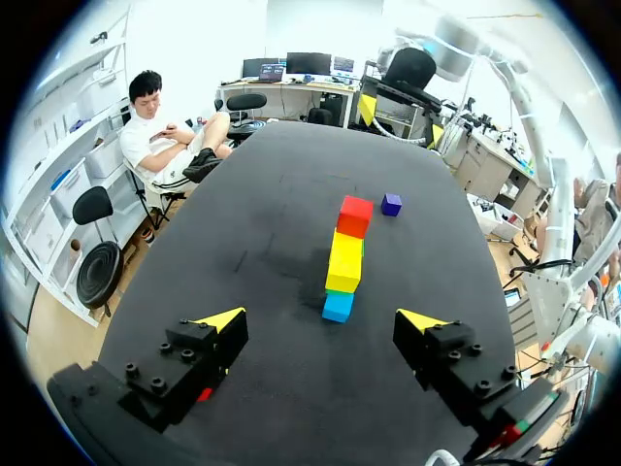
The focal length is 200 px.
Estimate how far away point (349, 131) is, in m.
0.683
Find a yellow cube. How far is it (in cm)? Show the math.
Position in the image: (345, 254)
Edges: (341, 291), (350, 236)
Size in pixels = sqrt((350 - 341)^2 + (291 - 236)^2) = 56 px
Real size: about 5.9 cm
Depth = focal length * real size / size in pixels = 200 * 5.9 / 56 = 21.1 cm
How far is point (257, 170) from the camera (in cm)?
44.8
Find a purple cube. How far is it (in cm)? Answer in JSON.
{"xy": [391, 204], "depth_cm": 36.5}
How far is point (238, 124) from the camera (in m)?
1.307
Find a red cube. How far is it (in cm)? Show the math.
Position in the image: (356, 211)
Edges: (350, 235), (359, 199)
Size in pixels = sqrt((359 - 350)^2 + (235 - 199)^2) = 37 px
Real size: about 4.1 cm
Depth = focal length * real size / size in pixels = 200 * 4.1 / 37 = 22.2 cm
